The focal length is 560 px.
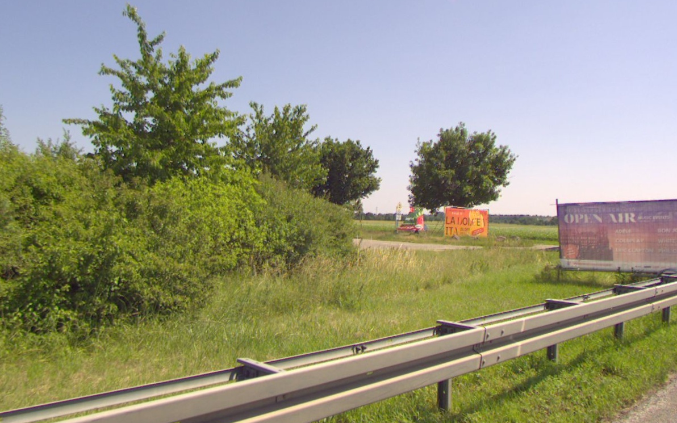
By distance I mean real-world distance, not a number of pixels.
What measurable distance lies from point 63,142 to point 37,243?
4.33 meters

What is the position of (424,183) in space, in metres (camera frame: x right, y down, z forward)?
(8.64, -2.73, 58.92)

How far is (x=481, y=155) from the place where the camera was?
59228mm

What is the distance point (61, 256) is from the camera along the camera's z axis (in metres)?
6.59

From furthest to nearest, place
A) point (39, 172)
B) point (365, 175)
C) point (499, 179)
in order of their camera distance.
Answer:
point (365, 175) > point (499, 179) > point (39, 172)

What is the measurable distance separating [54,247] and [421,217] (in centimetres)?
4639

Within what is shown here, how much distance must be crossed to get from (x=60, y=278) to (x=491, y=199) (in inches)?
2166

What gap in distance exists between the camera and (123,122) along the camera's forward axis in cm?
1241

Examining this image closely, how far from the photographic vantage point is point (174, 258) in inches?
321

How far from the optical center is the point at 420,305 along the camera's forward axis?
36.4 feet

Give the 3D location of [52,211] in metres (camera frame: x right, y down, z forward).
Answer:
(-4.15, 0.00, 7.80)

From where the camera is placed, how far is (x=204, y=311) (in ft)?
27.7

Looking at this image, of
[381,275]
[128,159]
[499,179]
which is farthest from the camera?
[499,179]

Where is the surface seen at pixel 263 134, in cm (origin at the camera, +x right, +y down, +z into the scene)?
(-289, -282, 2143)

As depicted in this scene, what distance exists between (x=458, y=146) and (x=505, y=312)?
50.2 meters

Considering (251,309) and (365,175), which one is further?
(365,175)

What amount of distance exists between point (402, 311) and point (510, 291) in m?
3.74

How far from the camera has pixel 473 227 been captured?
52130 millimetres

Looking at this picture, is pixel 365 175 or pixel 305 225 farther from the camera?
pixel 365 175

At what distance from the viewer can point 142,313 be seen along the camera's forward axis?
7695mm

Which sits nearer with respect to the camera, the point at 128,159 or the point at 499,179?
the point at 128,159

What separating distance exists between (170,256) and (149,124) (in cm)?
526

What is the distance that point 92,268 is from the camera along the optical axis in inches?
282
